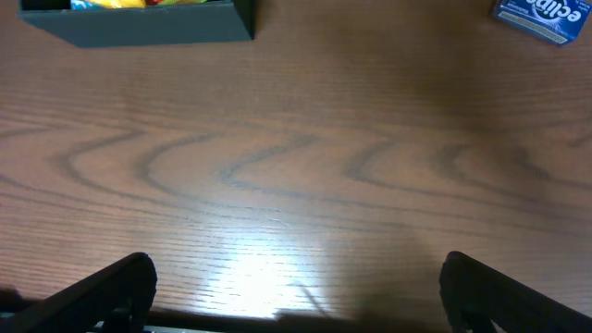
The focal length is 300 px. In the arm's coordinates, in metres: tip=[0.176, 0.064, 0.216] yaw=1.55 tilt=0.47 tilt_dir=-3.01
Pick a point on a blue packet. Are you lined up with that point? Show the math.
Blue packet: at (551, 18)
Where the gripper would land: (310, 206)
Error right in the picture ≈ 0.229 m
Error up in the picture ≈ 0.183 m
Picture right, in the arm's axes = (cos(yaw), sin(yaw)) = (cos(1.55), sin(1.55)) = (0.021, 1.000)
Picture up, in the arm's axes = (-sin(yaw), cos(yaw)) = (-1.000, 0.021)
Move = error right × picture right + error up × picture up = 0.229 × (0.021, 1.000) + 0.183 × (-1.000, 0.021) = (-0.178, 0.233) m
Goal = tip + move = (0.176, 0.064) + (-0.178, 0.233) = (-0.002, 0.297) m
Distance to move = √((-0.178)² + 0.233²) = 0.293 m
Lined up (within 0.02 m)? 0.293 ≥ 0.02, so no
